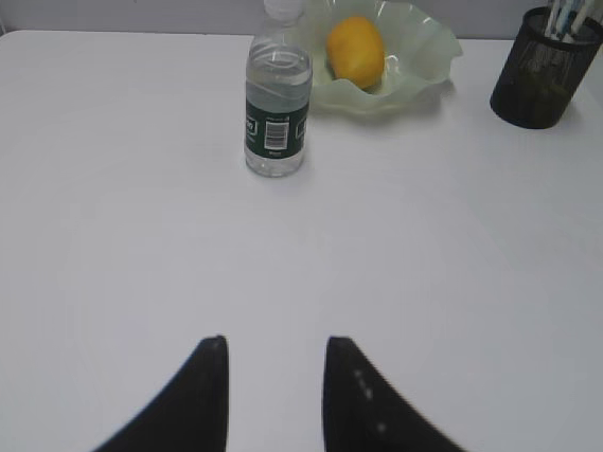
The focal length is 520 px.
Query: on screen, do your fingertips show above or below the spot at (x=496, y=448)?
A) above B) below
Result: A
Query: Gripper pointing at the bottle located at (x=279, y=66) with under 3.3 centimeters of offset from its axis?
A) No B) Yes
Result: A
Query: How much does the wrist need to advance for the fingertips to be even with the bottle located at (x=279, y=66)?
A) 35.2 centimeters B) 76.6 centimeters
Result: A
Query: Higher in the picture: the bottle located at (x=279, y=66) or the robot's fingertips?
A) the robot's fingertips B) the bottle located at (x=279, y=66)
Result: B
